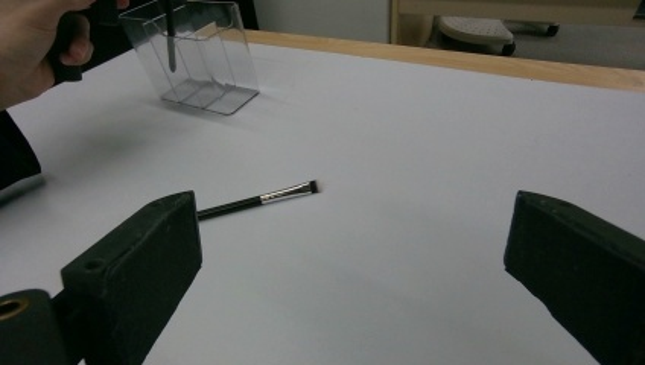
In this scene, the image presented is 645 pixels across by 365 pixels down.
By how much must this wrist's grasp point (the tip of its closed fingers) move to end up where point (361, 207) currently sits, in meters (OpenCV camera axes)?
(0.021, 0.013, 0.139)

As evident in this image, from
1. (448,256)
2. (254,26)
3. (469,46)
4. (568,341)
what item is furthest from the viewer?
(469,46)

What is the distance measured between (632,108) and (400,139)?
0.211 meters

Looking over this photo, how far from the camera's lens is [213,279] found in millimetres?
220

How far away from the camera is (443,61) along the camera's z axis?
449 mm

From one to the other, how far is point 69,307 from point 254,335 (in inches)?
5.87

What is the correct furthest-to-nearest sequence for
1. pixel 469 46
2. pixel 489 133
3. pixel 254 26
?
pixel 469 46 > pixel 254 26 > pixel 489 133

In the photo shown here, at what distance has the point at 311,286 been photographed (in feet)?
0.684

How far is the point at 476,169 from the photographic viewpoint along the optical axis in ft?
0.872

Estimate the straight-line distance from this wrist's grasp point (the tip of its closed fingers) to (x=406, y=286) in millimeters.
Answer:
114

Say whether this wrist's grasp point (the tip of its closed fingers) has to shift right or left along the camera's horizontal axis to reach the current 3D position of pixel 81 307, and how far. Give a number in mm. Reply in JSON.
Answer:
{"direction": "left", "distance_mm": 50}

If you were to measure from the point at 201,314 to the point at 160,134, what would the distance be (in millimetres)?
230

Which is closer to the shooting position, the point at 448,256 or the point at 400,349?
the point at 400,349

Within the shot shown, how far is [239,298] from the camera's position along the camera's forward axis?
8.18 inches

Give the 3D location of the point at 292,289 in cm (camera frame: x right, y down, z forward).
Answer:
(-1.8, 6.8, 20.8)

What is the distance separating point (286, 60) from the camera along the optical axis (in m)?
0.462

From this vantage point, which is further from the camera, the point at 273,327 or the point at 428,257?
the point at 428,257

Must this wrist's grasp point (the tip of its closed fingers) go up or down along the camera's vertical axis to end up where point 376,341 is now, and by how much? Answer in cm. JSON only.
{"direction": "down", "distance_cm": 8.1}

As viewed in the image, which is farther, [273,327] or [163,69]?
[163,69]

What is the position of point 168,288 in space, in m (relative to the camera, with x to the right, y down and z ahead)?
(-0.034, 0.024, 0.074)

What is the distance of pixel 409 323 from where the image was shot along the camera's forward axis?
18.5cm

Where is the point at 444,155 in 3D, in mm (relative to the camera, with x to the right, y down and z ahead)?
(105, -22, 282)

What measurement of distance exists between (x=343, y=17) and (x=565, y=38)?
1.193 metres

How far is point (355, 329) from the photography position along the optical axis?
186 millimetres

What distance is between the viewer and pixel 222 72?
1.127 ft

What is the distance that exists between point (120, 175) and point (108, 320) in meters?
0.302

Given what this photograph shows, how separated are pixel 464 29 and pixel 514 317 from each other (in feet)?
5.950
